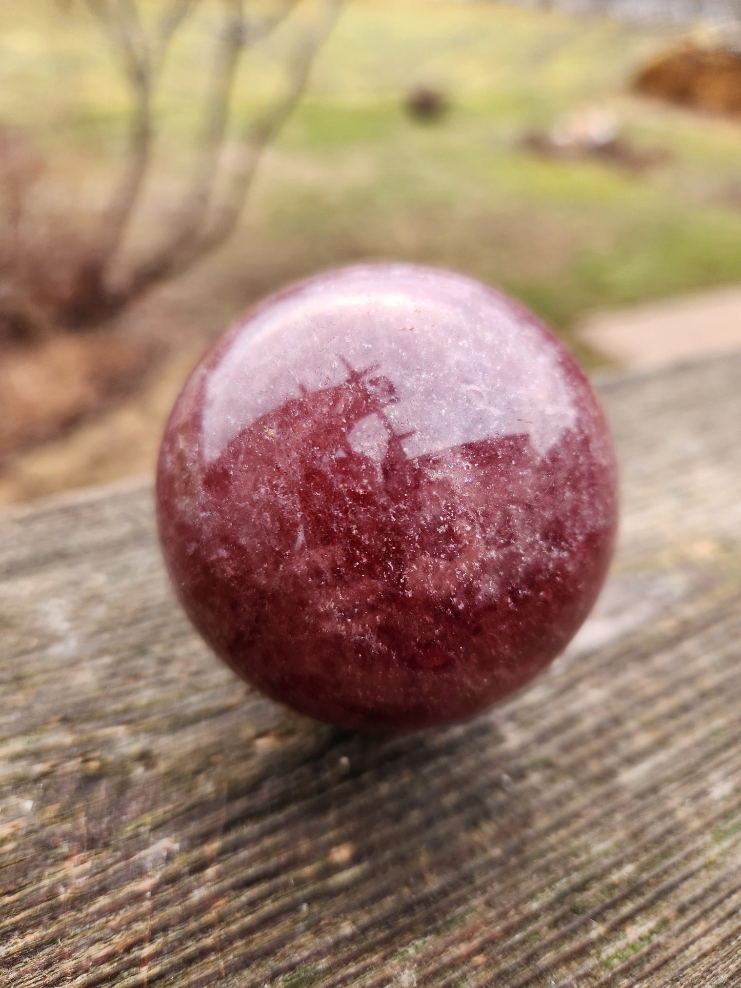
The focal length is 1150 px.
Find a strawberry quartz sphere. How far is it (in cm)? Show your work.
Position in the image: (386, 497)
Endpoints: (363, 726), (410, 268)
Apparent size = sqrt((410 - 363)**2 + (726 - 268)**2) = 460 px
True size ~ 6.0 cm
Distance from the camera = focal length * true size / apparent size = 1150 * 6.0 / 460 = 15.0 cm
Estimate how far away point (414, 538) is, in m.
0.15
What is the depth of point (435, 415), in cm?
14.8
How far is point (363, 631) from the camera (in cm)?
14.8
